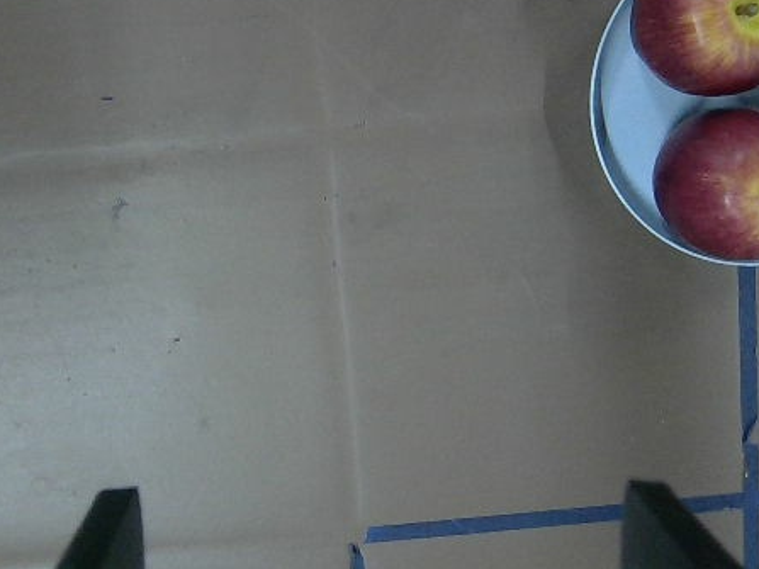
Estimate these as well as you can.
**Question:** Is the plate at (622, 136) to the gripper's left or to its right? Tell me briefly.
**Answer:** Relative to my fingers, the plate at (622, 136) is on my right.

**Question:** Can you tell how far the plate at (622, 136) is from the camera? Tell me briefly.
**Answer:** In this image, the depth of the plate at (622, 136) is roughly 17.1 inches.

